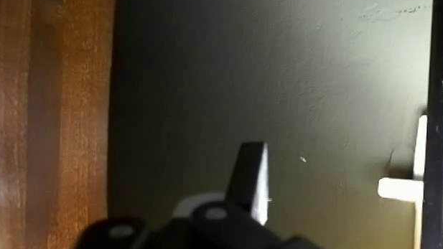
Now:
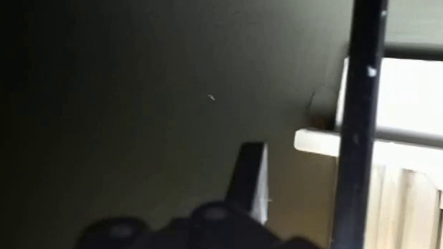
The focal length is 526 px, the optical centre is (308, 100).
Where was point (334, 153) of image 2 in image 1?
[413, 198]
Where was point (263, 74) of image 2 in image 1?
[347, 137]
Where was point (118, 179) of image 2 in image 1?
hidden
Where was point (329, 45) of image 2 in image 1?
[405, 109]
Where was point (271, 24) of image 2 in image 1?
[354, 94]
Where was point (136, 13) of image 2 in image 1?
[239, 92]
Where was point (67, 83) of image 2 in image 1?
[178, 154]
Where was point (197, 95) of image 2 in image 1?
[290, 158]
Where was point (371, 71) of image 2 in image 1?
out of view
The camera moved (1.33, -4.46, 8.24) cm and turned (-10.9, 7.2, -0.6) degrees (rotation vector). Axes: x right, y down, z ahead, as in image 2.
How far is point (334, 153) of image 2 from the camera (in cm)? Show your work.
In image 1: (413, 198)
Lens distortion: small
Without the rotation = (413, 198) rotated by (10.9, -7.2, 0.6) degrees = (344, 97)
Shift in y = 97 - 153 = -56 px
Pixels from centre = 97 - 100 = -3 px
Depth = (focal length * move down - pixels from centre * move ahead) / shift = (526 * (-4.46) - (-3) * 8.24) / (-56) = (-2345.96 - (-24.72)) / (-56) = -2321.24 / (-56) = 41.5 cm
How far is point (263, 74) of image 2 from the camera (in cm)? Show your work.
In image 1: (347, 137)
Lens distortion: small
Without the rotation = (347, 137) rotated by (10.9, -7.2, 0.6) degrees = (281, 37)
Shift in y = 37 - 74 = -37 px
Pixels from centre = 37 - 100 = -63 px
Depth = (focal length * move down - pixels from centre * move ahead) / shift = (526 * (-4.46) - (-63) * 8.24) / (-37) = (-2345.96 - (-519.12)) / (-37) = -1826.84 / (-37) = 49.4 cm
